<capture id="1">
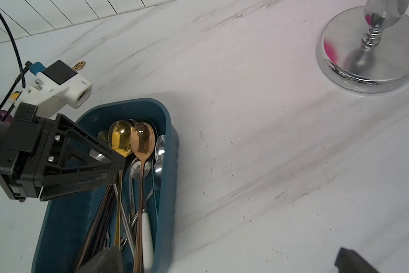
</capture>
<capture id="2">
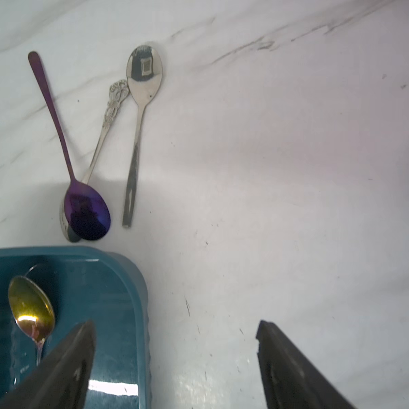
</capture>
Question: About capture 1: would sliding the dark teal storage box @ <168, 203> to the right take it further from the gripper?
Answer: Nope.

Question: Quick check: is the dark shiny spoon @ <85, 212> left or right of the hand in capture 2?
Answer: Left.

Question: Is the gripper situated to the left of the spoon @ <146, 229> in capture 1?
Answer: Nope.

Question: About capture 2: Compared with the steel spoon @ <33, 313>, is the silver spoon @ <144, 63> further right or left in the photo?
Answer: Right.

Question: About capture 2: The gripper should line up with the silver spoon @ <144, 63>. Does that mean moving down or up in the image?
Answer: Up.

